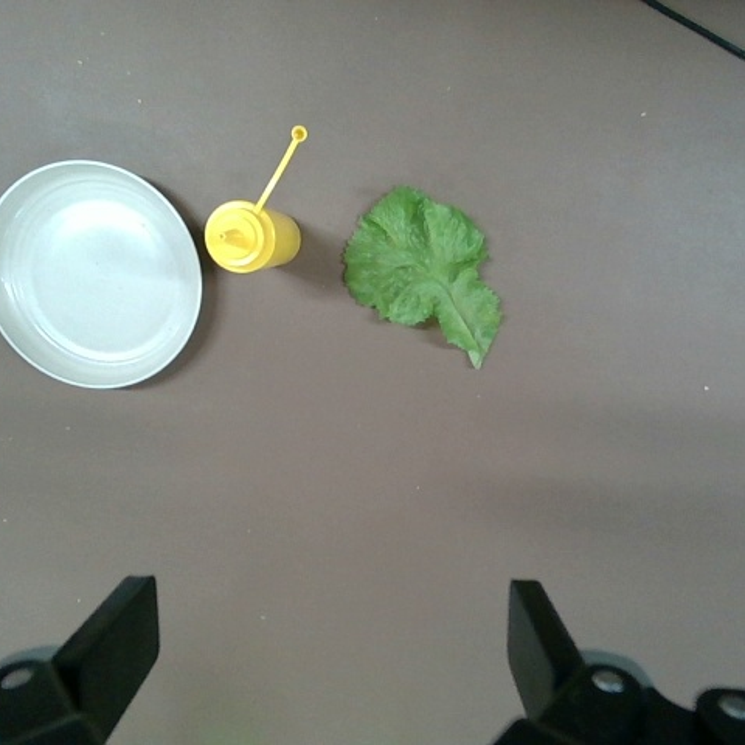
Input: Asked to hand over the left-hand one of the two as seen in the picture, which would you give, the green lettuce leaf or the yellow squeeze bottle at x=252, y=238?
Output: the yellow squeeze bottle
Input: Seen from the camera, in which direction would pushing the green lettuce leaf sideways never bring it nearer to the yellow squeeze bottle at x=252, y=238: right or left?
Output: right
